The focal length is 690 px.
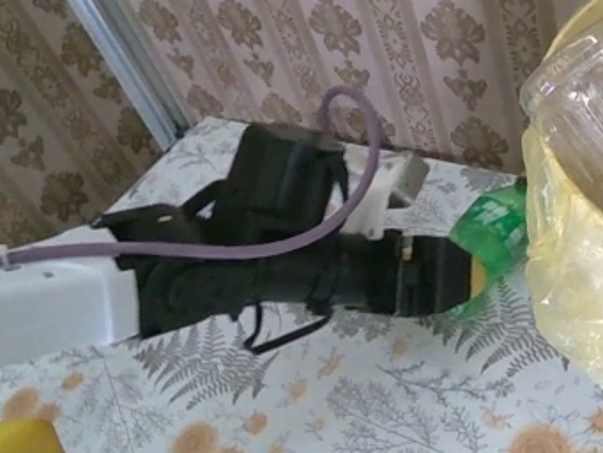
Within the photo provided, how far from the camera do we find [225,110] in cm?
96.2

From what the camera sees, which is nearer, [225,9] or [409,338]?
[409,338]

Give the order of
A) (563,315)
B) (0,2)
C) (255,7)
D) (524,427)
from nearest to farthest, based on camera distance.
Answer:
(563,315)
(524,427)
(255,7)
(0,2)

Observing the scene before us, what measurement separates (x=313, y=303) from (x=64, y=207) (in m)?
0.560

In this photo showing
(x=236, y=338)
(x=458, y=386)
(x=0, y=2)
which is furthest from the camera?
(x=0, y=2)

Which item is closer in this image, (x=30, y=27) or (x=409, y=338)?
(x=409, y=338)

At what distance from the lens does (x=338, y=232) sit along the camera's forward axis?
0.506 meters

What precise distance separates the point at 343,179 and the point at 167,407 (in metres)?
0.300

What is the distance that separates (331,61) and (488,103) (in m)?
0.189

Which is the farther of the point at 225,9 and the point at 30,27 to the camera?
the point at 30,27

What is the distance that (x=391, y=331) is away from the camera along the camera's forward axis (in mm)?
622

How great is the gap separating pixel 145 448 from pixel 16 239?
0.404 meters

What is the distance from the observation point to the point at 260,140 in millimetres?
457

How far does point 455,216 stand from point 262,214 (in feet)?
0.973

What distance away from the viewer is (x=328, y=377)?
2.013ft

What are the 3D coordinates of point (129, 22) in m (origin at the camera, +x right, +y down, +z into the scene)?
(-0.224, -0.270, 0.933)

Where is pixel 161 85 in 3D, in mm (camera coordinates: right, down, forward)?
(-194, -199, 997)

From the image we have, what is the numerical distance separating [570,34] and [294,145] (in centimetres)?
19.0

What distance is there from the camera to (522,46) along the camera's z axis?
0.598 metres

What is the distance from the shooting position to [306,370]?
2.061 ft

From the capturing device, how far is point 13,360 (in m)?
0.405

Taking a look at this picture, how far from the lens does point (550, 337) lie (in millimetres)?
262

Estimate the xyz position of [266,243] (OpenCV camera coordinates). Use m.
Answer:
(-0.021, 0.010, 0.450)
